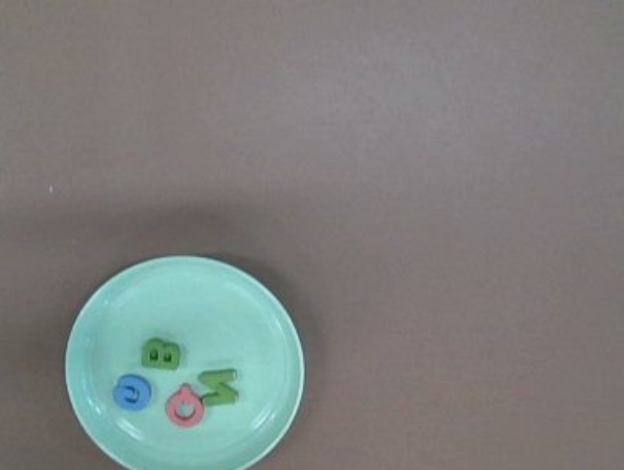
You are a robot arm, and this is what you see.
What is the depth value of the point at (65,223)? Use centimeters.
52.8 cm

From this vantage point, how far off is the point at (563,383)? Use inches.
22.3 in

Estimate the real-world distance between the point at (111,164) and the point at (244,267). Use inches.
5.5 in

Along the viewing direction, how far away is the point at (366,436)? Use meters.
0.564 m

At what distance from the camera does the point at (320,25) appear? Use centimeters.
51.7 cm

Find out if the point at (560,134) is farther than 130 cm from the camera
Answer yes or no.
No

